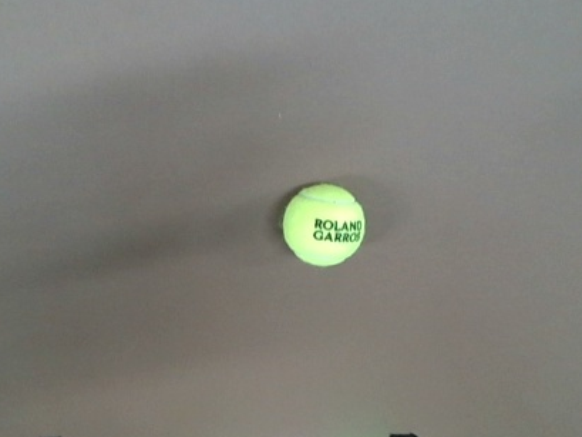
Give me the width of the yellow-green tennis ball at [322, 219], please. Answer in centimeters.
approximately 6.6 centimeters
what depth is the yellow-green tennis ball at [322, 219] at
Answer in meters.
approximately 0.435 meters
